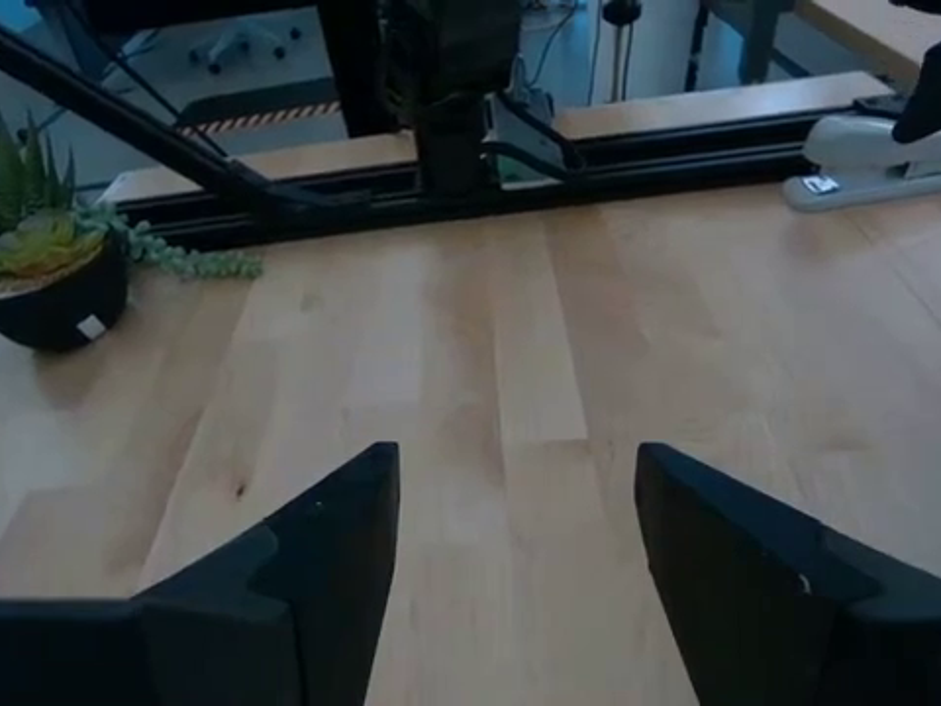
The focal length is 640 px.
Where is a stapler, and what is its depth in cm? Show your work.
Position in the image: (877, 169)
Edges: (878, 119), (890, 198)
Size in the image = √((890 - 878)² + (198 - 119)²) = 80 px
Physical size ≈ 5.4 cm
Depth = focal length · physical size / size in the image = 640 · 5.4 / 80 = 43.2 cm
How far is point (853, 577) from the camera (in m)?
0.062
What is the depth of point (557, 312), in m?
0.394
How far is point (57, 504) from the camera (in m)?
0.334
